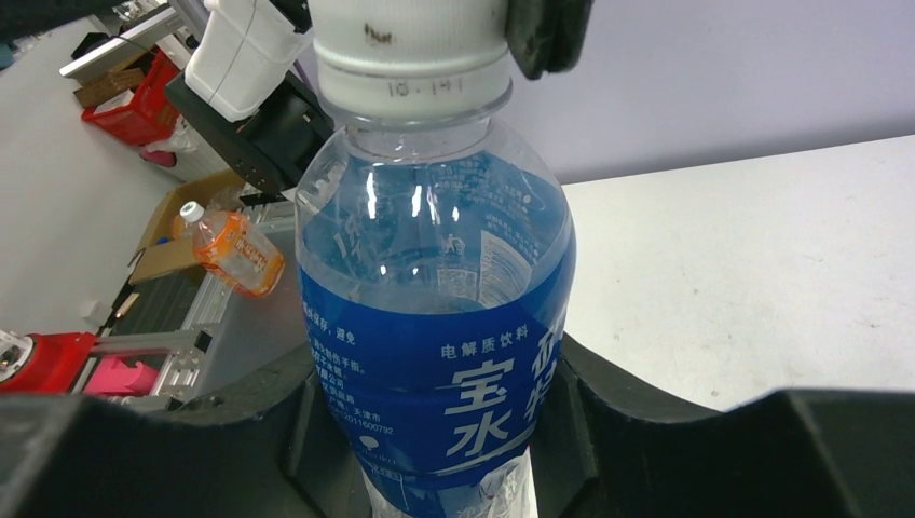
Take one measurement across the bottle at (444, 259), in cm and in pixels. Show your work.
Real span ~ 5.0 cm
Edges: (297, 259), (574, 259)
Span in the image = 574 - 297 = 277 px
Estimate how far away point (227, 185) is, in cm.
142.5
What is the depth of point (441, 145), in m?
0.076
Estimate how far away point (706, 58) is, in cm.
60.2
